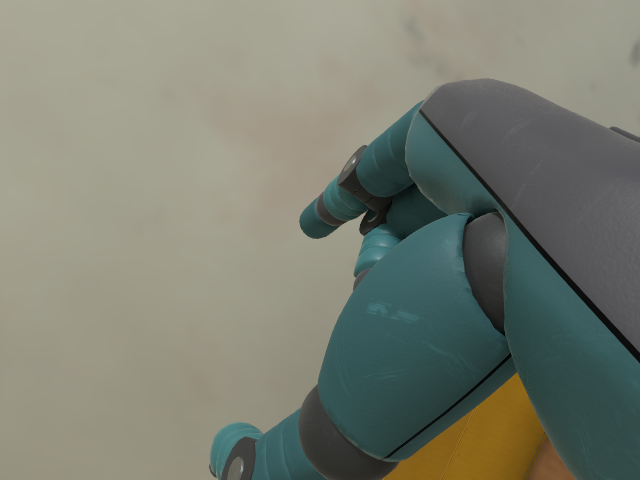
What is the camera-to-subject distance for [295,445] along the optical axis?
0.108 m

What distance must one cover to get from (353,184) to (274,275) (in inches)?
13.77

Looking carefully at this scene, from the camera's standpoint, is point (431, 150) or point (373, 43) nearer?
point (431, 150)

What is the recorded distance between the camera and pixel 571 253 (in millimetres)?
65

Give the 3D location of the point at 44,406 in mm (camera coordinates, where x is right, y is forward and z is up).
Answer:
(-235, 446, -142)

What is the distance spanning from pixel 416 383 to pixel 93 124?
42.6 cm

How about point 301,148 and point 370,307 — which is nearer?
point 370,307

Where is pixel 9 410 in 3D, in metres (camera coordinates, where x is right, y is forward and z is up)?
(-0.259, 0.437, -0.142)

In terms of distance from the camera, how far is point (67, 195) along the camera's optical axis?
0.437 meters

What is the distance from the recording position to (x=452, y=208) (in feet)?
0.339

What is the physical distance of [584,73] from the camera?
61.3cm

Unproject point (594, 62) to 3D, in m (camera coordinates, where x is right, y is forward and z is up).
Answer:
(0.323, 0.617, 0.209)

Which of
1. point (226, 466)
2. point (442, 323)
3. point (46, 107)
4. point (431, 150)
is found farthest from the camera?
point (46, 107)

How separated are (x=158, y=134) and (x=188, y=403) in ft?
0.811

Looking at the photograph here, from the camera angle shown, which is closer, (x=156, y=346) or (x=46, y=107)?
(x=46, y=107)

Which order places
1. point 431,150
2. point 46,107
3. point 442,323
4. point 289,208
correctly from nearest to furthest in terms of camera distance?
1. point 442,323
2. point 431,150
3. point 46,107
4. point 289,208

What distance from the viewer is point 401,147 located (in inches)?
5.50

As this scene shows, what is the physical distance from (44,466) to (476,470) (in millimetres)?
361

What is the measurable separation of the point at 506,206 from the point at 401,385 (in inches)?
1.32

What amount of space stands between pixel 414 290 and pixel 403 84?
0.485 meters

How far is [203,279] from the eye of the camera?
482mm

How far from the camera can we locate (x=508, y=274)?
0.244 ft

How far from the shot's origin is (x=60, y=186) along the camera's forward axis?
434 mm
